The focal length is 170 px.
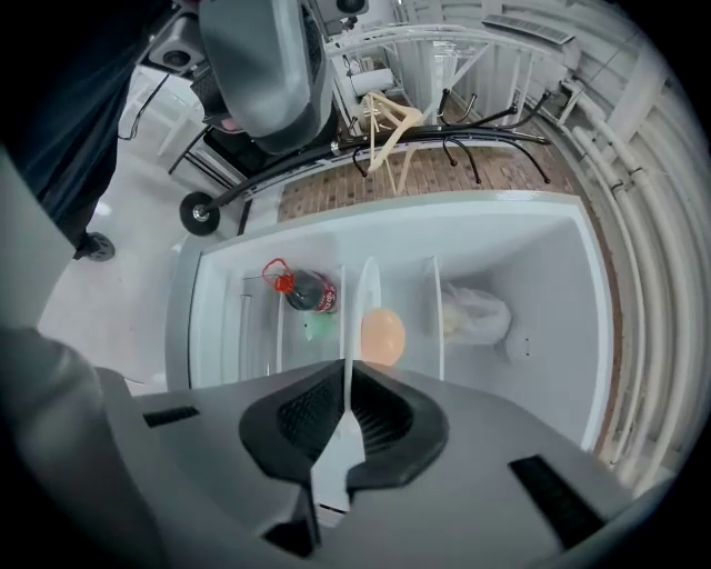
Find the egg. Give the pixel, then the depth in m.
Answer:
[381, 337], 0.133 m

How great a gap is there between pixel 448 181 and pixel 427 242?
0.800 m

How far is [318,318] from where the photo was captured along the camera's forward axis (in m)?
0.502

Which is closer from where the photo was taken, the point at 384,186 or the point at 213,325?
the point at 213,325

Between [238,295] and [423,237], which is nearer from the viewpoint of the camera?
[423,237]

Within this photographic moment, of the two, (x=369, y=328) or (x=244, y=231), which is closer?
(x=369, y=328)

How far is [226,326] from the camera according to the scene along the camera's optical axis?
378 millimetres

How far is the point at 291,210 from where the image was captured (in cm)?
106.1

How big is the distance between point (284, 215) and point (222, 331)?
3.052ft

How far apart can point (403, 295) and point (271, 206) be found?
3.654 ft

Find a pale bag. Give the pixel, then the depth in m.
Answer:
[477, 315], 0.358 m

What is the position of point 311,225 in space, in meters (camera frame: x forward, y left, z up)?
(0.255, 0.069, 0.089)

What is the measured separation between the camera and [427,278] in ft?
1.677

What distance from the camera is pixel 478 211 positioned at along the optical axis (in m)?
0.186

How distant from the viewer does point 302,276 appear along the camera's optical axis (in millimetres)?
400

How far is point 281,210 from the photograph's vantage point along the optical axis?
109.0 centimetres

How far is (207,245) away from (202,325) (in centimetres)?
90.2

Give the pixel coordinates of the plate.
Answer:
[360,300]

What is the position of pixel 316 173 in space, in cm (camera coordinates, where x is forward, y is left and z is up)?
(106.8, 27.9, 76.7)

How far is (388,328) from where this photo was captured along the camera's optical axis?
0.442ft
